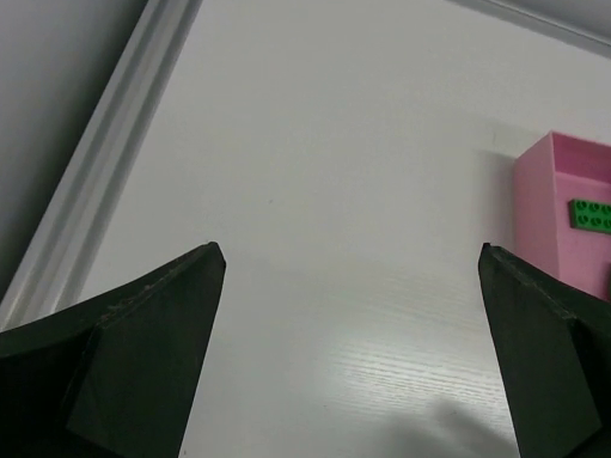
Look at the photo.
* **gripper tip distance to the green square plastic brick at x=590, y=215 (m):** 0.423
